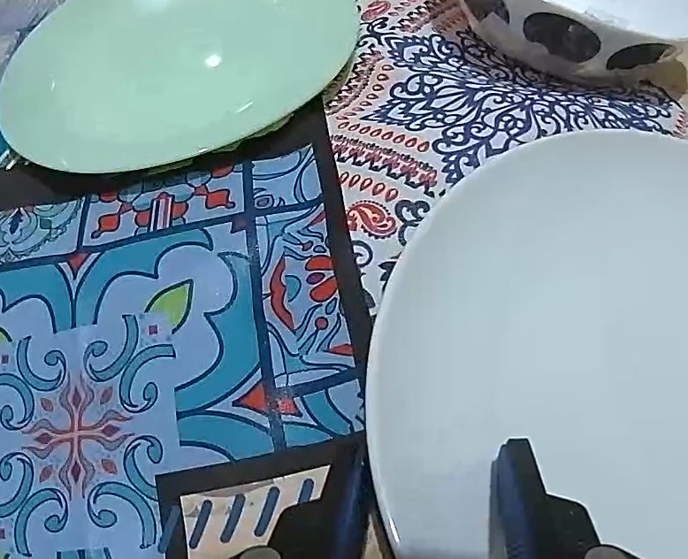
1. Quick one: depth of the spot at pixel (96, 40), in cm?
~25.7 cm
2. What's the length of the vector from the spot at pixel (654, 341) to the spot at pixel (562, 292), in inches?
~1.4 in
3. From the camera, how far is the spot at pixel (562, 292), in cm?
~14.8 cm
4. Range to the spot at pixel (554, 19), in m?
~0.187 m
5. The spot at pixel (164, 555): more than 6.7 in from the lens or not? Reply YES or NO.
NO
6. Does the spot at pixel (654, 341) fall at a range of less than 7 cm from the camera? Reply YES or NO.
NO
